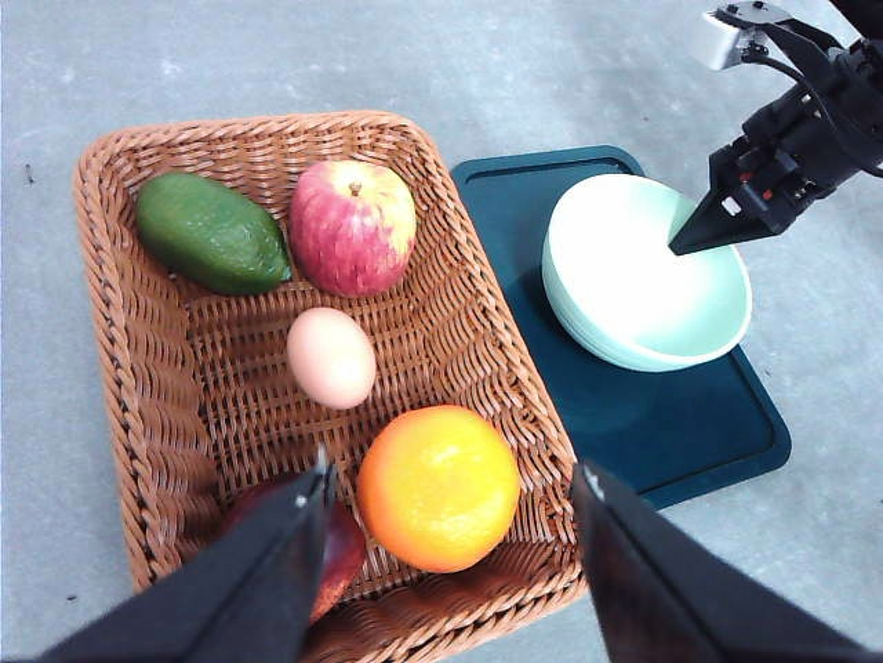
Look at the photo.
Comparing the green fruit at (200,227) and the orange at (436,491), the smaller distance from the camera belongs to the orange.
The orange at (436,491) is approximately 3 in in width.
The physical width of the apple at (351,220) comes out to 3 in.
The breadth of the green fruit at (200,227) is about 2 in.
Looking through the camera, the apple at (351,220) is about 13 in away.
